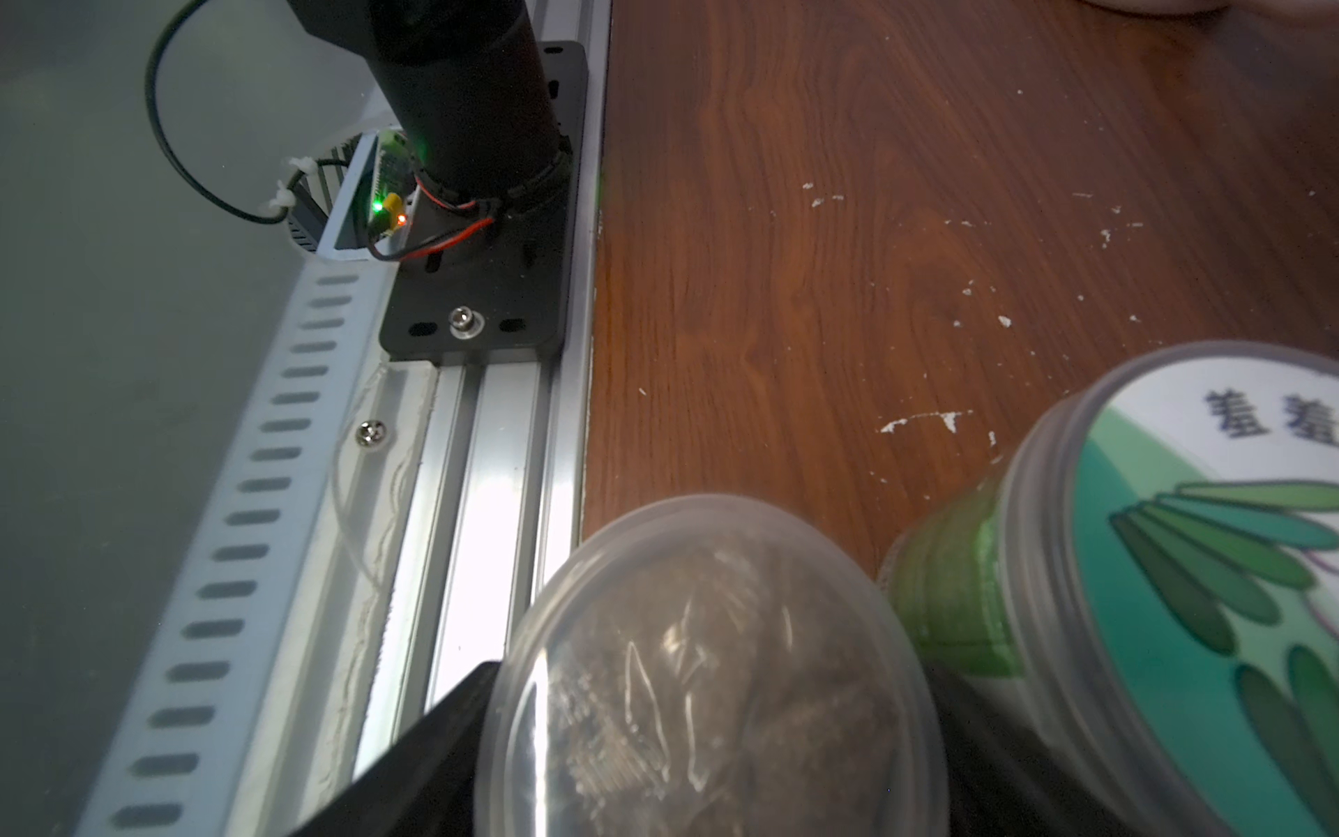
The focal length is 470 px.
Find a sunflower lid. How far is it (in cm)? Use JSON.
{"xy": [1201, 533], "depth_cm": 7.3}
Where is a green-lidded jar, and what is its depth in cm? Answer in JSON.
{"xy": [1123, 585], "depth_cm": 7.1}
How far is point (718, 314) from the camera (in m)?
0.204
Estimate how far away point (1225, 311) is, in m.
0.207
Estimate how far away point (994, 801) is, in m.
0.065
